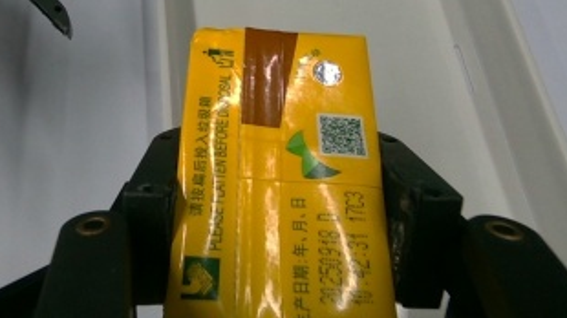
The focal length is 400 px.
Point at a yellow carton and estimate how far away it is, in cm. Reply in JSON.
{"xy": [280, 269], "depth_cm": 7.3}
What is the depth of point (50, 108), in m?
0.254
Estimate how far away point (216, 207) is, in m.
0.077
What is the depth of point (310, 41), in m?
0.090
